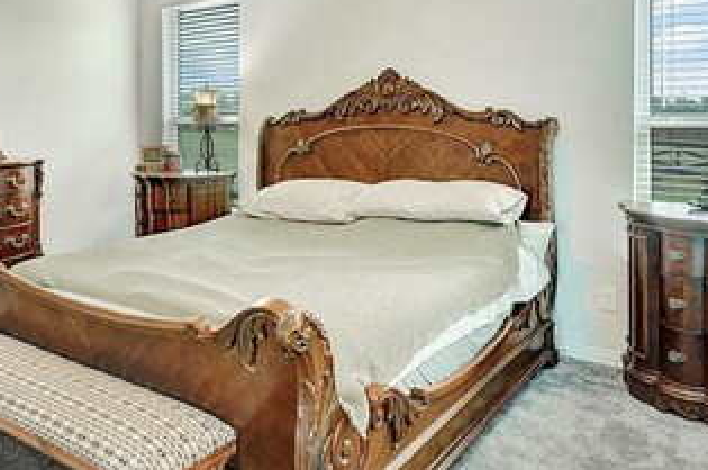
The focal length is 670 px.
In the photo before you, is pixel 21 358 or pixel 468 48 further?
pixel 468 48

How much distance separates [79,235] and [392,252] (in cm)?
308

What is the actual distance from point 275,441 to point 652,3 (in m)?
2.87

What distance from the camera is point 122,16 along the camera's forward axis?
16.8 feet

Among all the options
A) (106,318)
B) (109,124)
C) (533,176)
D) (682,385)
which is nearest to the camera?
(106,318)

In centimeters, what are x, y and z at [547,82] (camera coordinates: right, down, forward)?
(102, -83, 365)

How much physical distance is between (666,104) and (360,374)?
2415 mm

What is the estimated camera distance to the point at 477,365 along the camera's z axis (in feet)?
8.58

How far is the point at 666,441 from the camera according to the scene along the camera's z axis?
280cm

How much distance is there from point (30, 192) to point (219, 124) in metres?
1.47

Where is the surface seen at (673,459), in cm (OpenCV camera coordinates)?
(115, 81, 266)

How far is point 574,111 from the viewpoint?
11.8 ft

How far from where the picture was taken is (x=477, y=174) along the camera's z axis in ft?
12.4

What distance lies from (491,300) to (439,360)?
48 cm

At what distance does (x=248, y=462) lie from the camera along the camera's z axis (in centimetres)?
190

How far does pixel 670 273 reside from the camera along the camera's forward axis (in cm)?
296

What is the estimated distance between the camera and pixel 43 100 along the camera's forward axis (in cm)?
462

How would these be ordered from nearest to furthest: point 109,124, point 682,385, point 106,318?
1. point 106,318
2. point 682,385
3. point 109,124

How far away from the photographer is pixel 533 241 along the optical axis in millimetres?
3350

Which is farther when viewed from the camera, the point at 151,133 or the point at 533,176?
the point at 151,133

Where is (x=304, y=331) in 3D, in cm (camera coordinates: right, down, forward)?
(-13, 23, 163)

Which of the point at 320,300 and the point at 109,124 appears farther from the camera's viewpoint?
the point at 109,124

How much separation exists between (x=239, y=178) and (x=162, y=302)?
2.88 m
